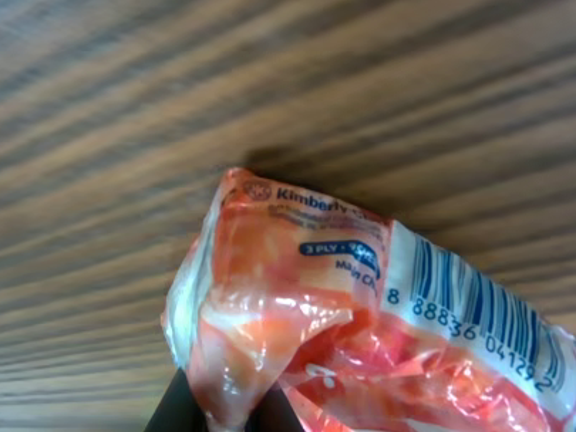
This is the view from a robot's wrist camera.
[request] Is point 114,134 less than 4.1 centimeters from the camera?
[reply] no
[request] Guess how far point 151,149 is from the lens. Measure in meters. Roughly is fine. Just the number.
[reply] 0.07
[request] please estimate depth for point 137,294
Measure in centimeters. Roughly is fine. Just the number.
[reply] 11
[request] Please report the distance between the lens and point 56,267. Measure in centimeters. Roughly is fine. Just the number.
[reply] 10
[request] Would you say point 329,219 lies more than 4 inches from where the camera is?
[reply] no
